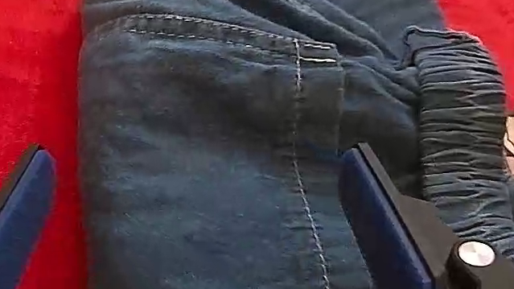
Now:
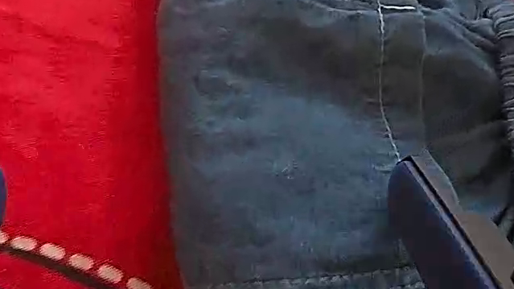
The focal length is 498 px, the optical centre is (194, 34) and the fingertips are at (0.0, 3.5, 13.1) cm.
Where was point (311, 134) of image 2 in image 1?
[223, 191]
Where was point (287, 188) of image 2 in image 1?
[198, 247]
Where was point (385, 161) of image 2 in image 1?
[294, 217]
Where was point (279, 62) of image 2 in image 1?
[194, 119]
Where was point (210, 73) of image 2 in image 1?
[125, 130]
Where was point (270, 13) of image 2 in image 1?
[186, 69]
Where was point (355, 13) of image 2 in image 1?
[273, 67]
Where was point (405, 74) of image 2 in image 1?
[321, 130]
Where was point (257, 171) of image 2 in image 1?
[170, 228]
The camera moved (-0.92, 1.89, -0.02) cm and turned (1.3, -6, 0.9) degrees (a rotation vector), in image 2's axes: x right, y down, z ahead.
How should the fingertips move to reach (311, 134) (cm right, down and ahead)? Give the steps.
Match in image 1: (223, 191)
Lens distortion: small
Corrected for the turn = (223, 191) rotated by (-1.3, 6, -0.9) degrees = (279, 205)
Shift in y = 205 - 134 = 71 px
Pixels from centre = 205 - 34 = 171 px
Depth = (focal length * move down - pixels from centre * move ahead) / shift = (498 * 1.89 - 171 * (-0.02)) / 71 = (941.22 - (-3.42)) / 71 = 944.64 / 71 = 13.3 cm
Right of the camera = (x - centre x) * depth / focal length = (311 - 194) * 13.3 / 498 = 3.1 cm
Down from the camera = (y - centre y) * depth / focal length = (134 - 34) * 13.3 / 498 = 2.7 cm
From the fingertips = (right, down, depth) - fingertips = (3.1, 2.7, 13.3) - (0.0, 3.5, 13.1) = (3.1, -0.8, 0.2) cm
Between the fingers? maybe
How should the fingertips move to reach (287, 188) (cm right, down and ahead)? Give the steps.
Match in image 1: (198, 247)
Lens distortion: too large to triangulate
Depth ≈ 11.6 cm
Right of the camera ≈ 2.3 cm
Down from the camera ≈ 3.8 cm
From the fingertips = (right, down, depth) - fingertips = (2.3, 3.8, 11.6) - (0.0, 3.5, 13.1) = (2.3, 0.3, -1.5) cm
Between the fingers? maybe
